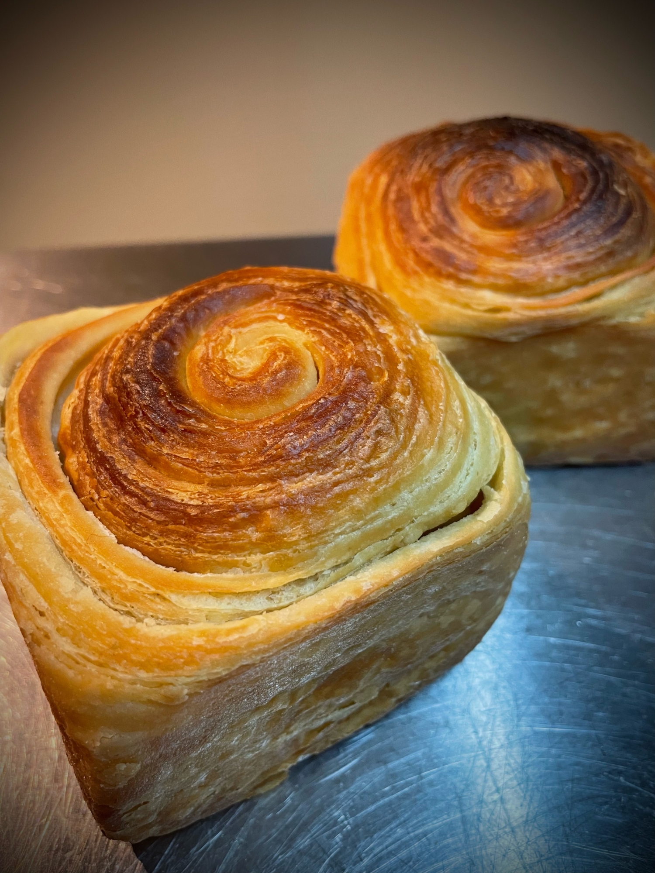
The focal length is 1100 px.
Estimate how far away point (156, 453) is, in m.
0.220
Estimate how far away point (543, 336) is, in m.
0.285
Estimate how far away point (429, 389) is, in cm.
23.1
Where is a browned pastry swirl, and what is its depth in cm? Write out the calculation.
Pixel: (253, 422)
Opposite edges: (67, 469), (439, 378)
Size in the image = sqrt((439 - 67)^2 + (469 - 378)^2) = 383 px
Real size: about 7.8 cm
Distance = focal length * real size / size in the image = 1100 * 7.8 / 383 = 22.4 cm
